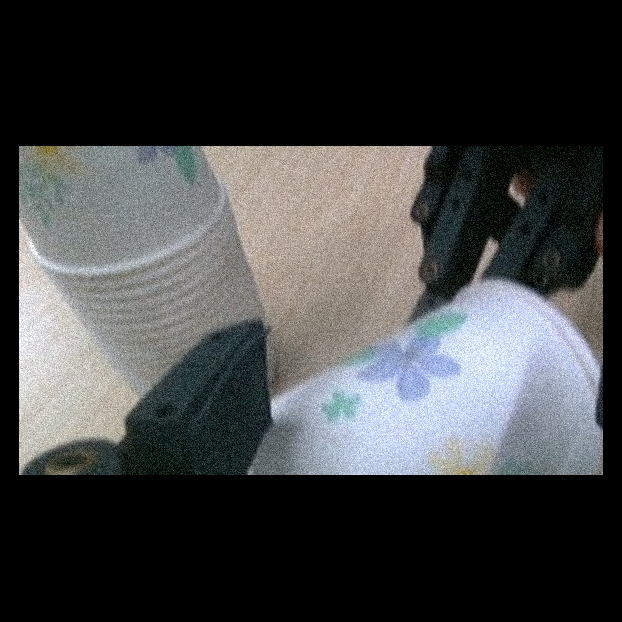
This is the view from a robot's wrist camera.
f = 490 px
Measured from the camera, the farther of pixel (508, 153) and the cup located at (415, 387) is pixel (508, 153).
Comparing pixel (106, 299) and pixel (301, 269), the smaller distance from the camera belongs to pixel (106, 299).
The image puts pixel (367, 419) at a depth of 0.11 meters.
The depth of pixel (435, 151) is 0.17 meters.
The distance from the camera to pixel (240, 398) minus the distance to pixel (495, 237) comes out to -0.09 meters.
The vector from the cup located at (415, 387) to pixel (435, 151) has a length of 0.10 meters.
